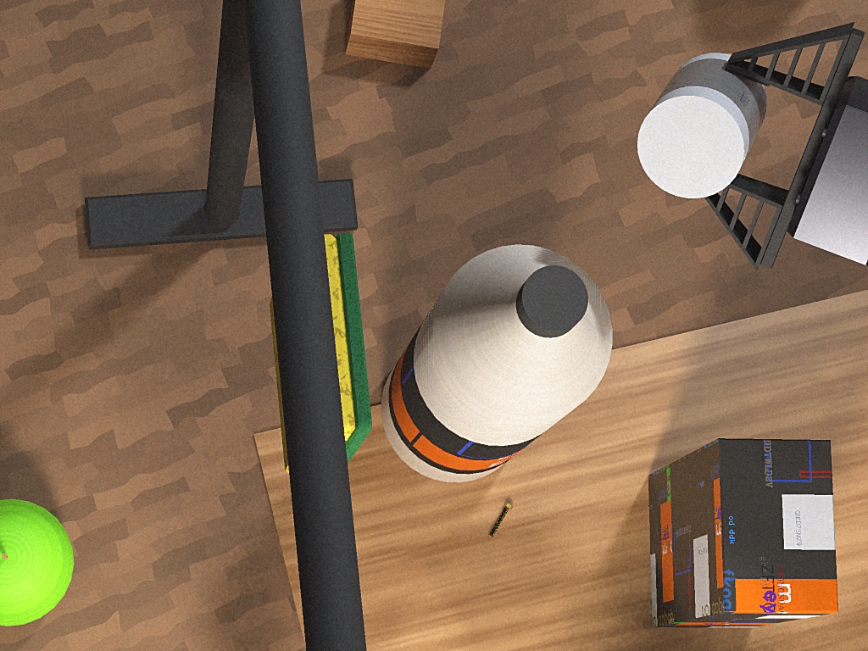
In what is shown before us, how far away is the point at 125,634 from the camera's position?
112.8cm

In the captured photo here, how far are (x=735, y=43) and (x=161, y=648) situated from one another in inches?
20.43

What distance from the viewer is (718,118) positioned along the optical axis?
85.5cm

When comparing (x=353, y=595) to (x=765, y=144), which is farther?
(x=765, y=144)

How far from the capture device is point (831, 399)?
121.2 cm

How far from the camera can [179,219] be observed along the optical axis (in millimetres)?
1167

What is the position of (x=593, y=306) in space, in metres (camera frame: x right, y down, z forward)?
(0.076, -0.009, 0.933)

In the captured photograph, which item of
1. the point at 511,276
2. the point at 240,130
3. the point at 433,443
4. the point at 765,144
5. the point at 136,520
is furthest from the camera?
the point at 765,144

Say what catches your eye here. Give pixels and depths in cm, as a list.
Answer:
- bottle (701,128): 85.9 cm

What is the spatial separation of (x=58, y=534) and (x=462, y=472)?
228 mm

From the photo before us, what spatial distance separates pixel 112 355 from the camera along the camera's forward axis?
1159 mm

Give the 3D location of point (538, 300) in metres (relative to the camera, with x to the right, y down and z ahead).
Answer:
(0.047, -0.011, 0.875)

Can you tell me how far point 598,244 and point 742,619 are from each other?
0.26 m

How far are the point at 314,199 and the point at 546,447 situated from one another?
0.51 meters

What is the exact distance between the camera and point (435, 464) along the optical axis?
112.1 cm

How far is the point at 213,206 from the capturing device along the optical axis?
1.13m

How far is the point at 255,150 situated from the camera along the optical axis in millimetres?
1196

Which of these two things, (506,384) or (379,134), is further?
(379,134)
